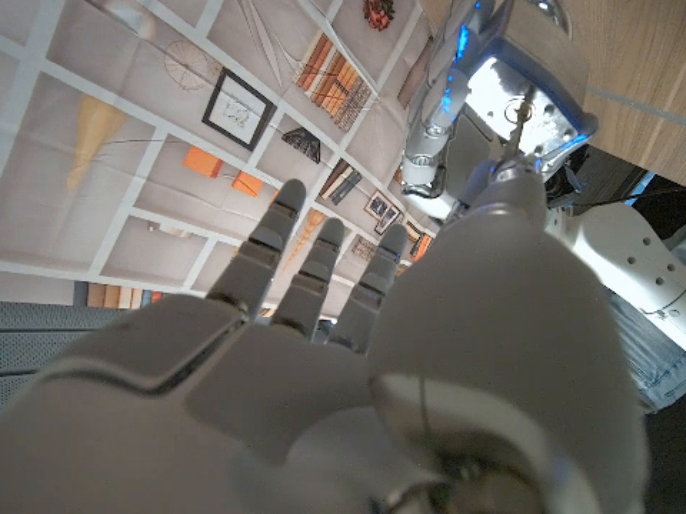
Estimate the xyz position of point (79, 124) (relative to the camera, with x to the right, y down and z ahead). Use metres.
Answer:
(-0.392, -0.182, 0.509)

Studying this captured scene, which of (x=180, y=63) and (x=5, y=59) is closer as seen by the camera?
(x=5, y=59)

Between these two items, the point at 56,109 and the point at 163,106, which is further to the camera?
the point at 163,106

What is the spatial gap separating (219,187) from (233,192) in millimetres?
31

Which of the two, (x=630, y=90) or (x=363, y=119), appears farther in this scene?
(x=363, y=119)

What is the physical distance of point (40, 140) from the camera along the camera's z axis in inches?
19.59

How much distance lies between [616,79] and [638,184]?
134.9 cm

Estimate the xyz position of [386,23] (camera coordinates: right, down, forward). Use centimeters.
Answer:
(9.5, -46.0, 69.0)

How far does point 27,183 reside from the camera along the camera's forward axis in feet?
1.694

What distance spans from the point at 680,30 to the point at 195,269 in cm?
89.1

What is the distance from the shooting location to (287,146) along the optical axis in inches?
27.93

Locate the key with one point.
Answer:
[519, 127]

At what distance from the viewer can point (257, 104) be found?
2.068 feet

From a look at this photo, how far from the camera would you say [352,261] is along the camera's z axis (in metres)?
1.058

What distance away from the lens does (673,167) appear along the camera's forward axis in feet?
1.993

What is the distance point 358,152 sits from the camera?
0.826 meters

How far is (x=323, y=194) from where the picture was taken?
84.1cm

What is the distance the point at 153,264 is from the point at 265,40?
18.15 inches
